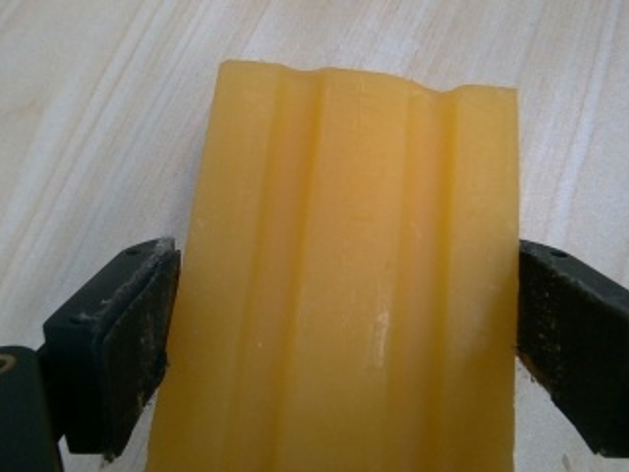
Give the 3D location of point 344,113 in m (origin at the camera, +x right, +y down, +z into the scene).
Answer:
(0.006, -0.025, 0.087)

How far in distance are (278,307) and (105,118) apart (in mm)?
94

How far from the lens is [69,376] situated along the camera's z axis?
62 mm

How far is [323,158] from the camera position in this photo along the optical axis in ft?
0.270

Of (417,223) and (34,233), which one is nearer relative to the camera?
(417,223)

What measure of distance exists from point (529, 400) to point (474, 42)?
0.359 feet

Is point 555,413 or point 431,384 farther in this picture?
point 555,413

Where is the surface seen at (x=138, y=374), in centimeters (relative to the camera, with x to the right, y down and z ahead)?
(-3.0, 2.4, 7.1)

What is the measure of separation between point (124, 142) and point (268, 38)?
0.186 ft

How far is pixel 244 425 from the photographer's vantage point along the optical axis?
71mm

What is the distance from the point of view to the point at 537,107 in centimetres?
13.4

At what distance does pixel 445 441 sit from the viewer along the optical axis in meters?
0.071

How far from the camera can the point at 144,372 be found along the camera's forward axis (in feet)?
0.240

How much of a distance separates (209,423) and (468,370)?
0.148ft

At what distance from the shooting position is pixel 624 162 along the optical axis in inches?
5.15

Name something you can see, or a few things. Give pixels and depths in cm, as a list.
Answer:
- orange ridged slab [356,274]: 7.7 cm

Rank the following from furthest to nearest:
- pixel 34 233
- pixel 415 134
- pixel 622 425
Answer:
pixel 34 233
pixel 415 134
pixel 622 425

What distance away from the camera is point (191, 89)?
5.26 inches
